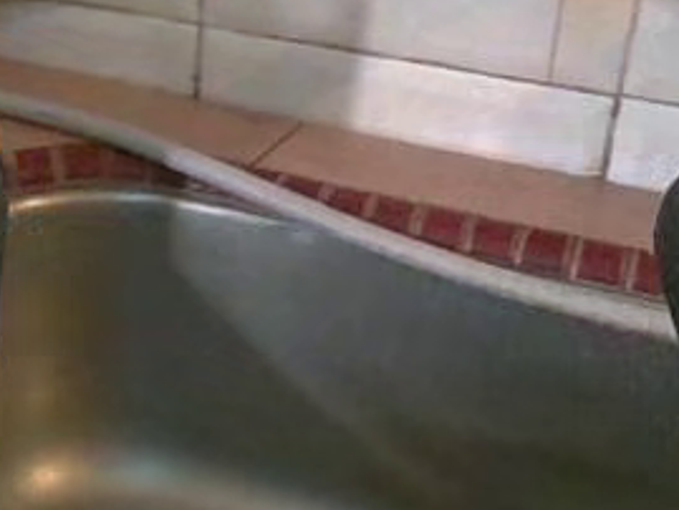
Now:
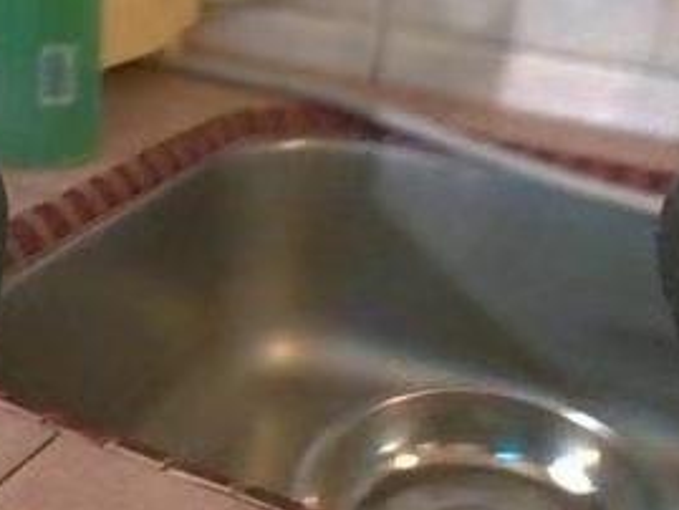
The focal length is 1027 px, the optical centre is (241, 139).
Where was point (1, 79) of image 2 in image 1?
out of view
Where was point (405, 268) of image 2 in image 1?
[216, 362]
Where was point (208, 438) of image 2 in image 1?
out of view
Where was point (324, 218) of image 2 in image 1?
[103, 298]
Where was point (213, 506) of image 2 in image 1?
out of view
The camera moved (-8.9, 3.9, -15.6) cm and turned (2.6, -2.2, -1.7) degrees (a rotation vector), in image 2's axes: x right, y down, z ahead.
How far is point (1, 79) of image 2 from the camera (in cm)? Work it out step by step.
Match in image 1: out of view, so can't triangulate
Depth by eye ≈ 45.3 cm
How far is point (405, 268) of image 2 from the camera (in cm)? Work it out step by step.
Match in image 1: (216, 362)
Lens distortion: small
Corrected for the turn = (216, 362) rotated by (-2.6, 2.2, 1.7) degrees = (248, 411)
Parallax in x = 248 - 405 = -157 px
Pixels from centre = 248 - 241 = 7 px
Depth = (focal length * move right - pixels from centre * move ahead) / parallax = (1027 * (-8.9) - 7 * (-15.6)) / (-157) = (-9140.3 - (-109.2)) / (-157) = -9031.1 / (-157) = 57.5 cm
